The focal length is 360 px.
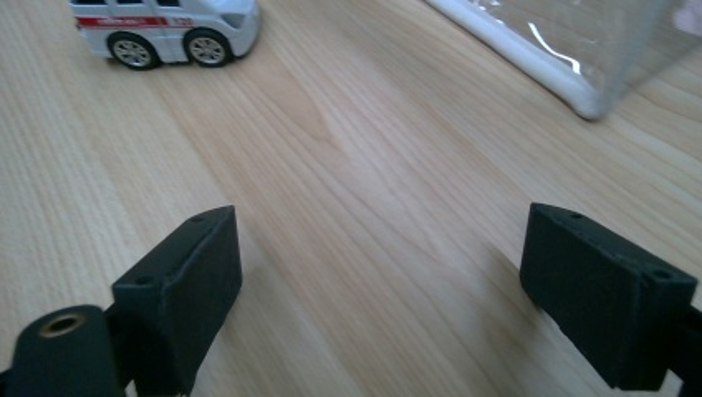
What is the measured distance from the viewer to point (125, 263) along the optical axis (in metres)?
0.103

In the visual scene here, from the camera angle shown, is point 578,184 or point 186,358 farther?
point 578,184

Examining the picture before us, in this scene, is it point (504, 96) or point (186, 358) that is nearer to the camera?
point (186, 358)

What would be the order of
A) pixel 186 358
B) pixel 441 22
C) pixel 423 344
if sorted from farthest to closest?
pixel 441 22
pixel 423 344
pixel 186 358

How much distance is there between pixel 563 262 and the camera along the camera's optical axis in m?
0.073

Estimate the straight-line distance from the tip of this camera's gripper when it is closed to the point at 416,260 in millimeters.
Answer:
17

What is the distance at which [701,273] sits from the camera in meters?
0.102

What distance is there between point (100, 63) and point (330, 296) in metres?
0.134

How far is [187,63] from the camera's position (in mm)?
144

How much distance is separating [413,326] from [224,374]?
1.95 inches

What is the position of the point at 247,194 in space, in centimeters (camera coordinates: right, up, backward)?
(-3.3, 0.1, -11.5)

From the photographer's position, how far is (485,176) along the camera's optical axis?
118mm

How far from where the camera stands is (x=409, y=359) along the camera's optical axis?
9.1cm

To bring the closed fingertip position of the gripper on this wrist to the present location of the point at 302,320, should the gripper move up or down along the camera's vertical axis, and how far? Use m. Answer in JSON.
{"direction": "down", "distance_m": 0.026}

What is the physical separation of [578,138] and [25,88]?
20.6cm

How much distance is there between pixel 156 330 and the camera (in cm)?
5.7

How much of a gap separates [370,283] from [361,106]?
0.216 ft

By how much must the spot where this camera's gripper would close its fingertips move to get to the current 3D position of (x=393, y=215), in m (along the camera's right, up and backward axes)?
(0.004, 0.001, 0.001)

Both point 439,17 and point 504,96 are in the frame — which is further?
point 439,17

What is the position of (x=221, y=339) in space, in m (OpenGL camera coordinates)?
(-0.034, -0.037, -0.093)

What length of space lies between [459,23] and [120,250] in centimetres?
15.4

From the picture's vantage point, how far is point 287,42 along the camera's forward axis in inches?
5.91

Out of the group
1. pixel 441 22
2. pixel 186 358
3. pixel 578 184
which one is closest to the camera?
pixel 186 358

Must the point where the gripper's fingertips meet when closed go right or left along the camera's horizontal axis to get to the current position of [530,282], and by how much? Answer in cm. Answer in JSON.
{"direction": "right", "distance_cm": 3.9}

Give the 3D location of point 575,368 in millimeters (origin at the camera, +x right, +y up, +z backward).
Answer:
(57, -43, -90)

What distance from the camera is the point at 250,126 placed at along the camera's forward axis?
12.8cm

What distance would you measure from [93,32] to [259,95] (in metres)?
0.061
